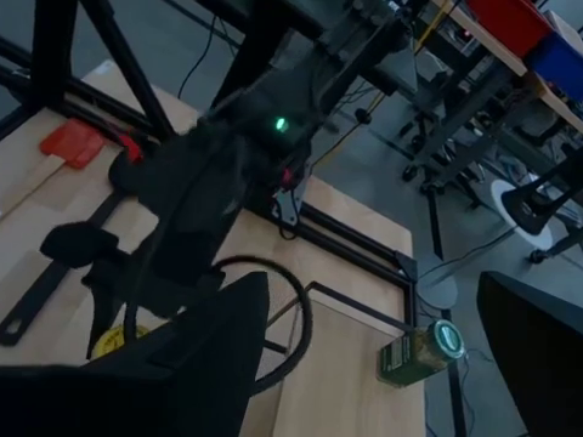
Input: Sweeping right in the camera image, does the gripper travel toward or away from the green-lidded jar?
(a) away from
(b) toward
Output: (b)
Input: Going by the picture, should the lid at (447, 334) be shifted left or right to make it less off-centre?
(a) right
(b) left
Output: (b)
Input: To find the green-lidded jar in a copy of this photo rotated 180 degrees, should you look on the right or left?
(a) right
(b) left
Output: (b)
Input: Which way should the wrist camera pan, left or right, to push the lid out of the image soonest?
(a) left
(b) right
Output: (a)
